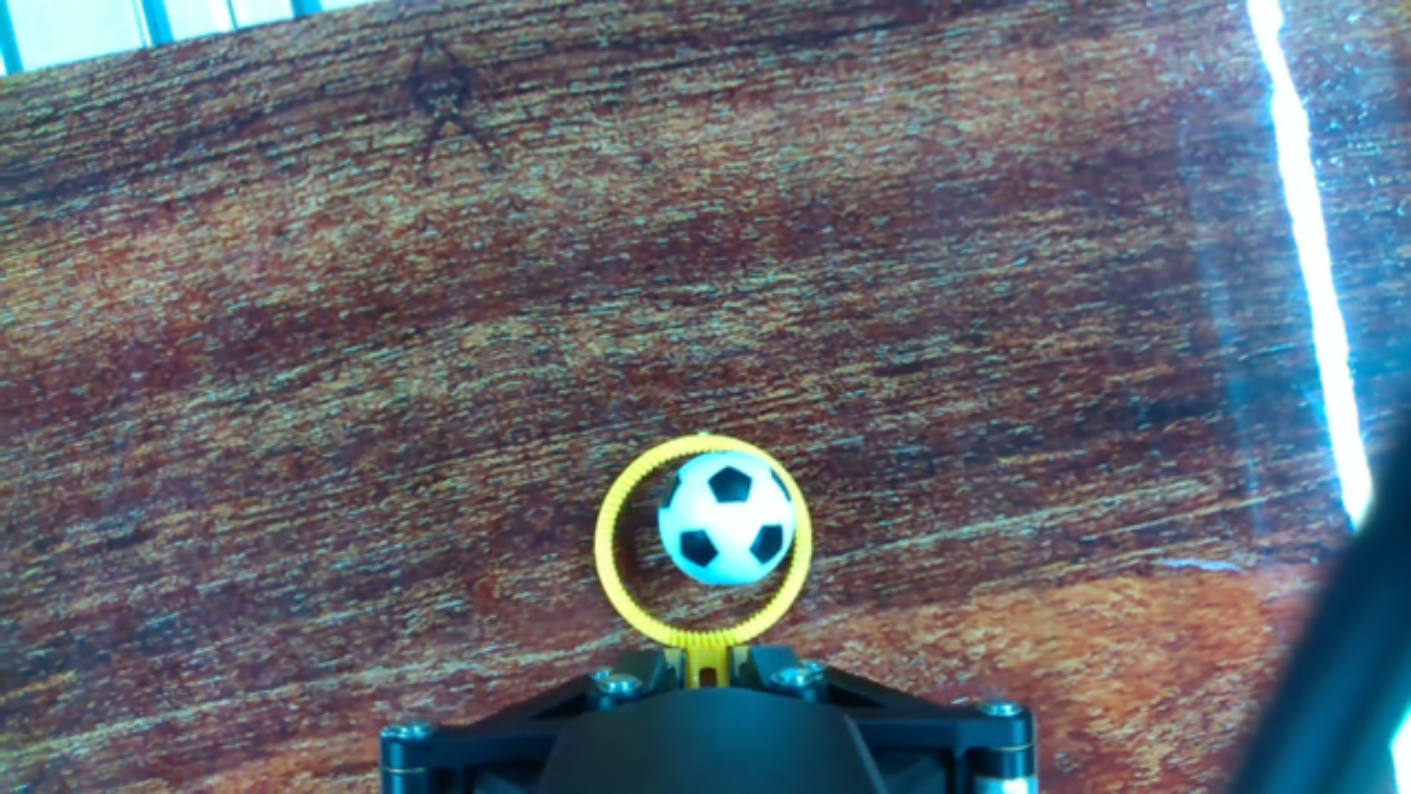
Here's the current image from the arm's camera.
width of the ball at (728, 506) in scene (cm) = 3.4
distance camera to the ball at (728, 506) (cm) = 24.0
